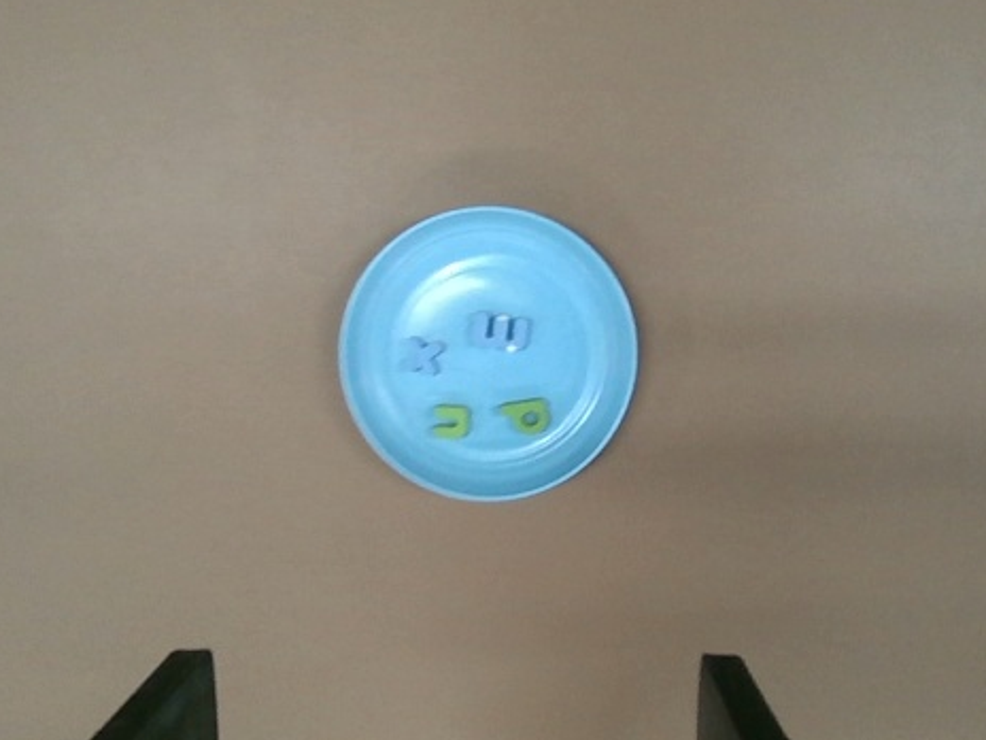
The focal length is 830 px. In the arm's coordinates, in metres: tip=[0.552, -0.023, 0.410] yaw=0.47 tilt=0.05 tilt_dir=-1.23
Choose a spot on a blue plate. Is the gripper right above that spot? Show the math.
Blue plate: pixel (489, 339)
Going straight down, the gripper lands at: (497, 399)
Error right in the picture: about -0.004 m
Error up in the picture: about 0.043 m
Picture right, in the arm's axes = (cos(yaw), sin(yaw)) = (cos(0.47), sin(0.47)) = (0.892, 0.453)
Picture up, in the arm's axes = (-sin(yaw), cos(yaw)) = (-0.453, 0.892)
Move = error right * picture right + error up * picture up = -0.004 * (0.892, 0.453) + 0.043 * (-0.453, 0.892) = (-0.023, 0.037) m
Target = tip + move = (0.552, -0.023) + (-0.023, 0.037) = (0.529, 0.014) m
Length of the move = sqrt((-0.023)^2 + 0.037^2) = 0.044 m
Lined up (within 0.02 m)? 0.044 >= 0.02, so no
